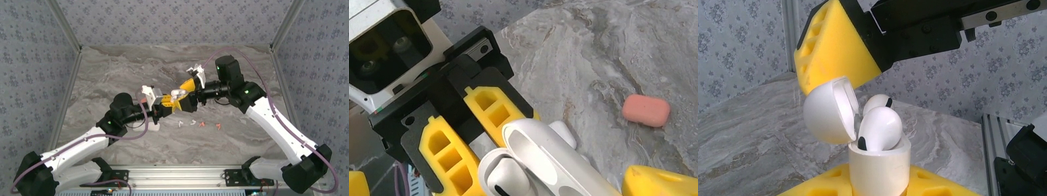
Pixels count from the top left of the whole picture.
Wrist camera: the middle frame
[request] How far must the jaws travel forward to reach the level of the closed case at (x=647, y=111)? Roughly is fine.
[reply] 25 cm
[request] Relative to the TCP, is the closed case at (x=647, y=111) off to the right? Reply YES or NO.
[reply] YES
